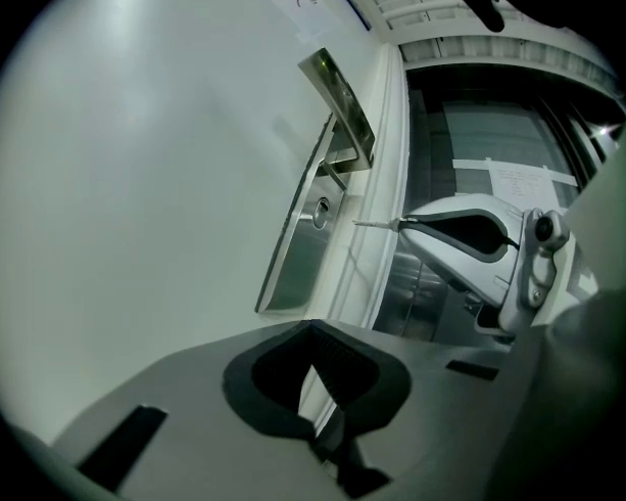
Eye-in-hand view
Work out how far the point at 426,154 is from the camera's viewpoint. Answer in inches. 17.5 inches
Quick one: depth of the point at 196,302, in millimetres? 105 millimetres
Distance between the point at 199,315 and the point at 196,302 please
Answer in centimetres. 1.3 centimetres
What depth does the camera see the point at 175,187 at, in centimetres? 8.0 centimetres
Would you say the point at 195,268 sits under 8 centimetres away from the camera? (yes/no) No
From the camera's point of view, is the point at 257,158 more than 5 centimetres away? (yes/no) Yes
